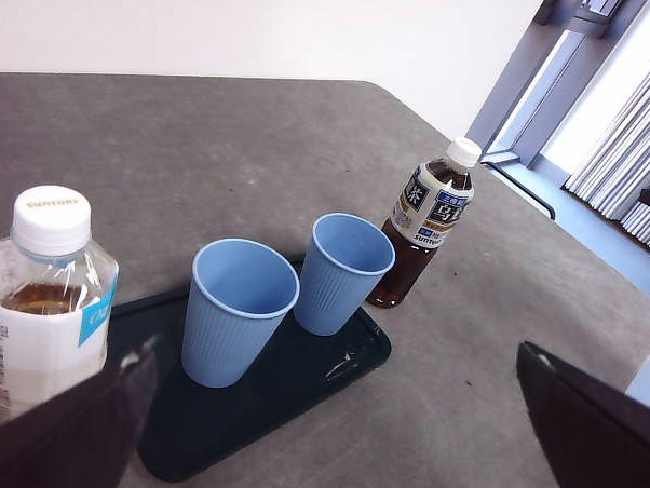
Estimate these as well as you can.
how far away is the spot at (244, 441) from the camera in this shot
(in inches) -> 15.4 in
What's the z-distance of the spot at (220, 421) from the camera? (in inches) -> 15.7 in
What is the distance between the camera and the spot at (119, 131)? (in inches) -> 25.7 in
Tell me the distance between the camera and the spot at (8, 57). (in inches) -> 25.7 in
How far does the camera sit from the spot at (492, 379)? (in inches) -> 21.8 in
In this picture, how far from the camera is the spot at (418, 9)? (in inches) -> 42.9 in
